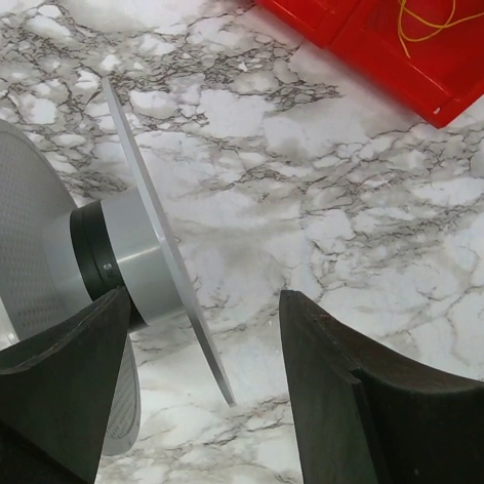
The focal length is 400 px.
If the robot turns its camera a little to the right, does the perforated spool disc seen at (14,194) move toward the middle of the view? No.
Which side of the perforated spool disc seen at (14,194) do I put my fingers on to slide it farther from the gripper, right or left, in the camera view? Right.
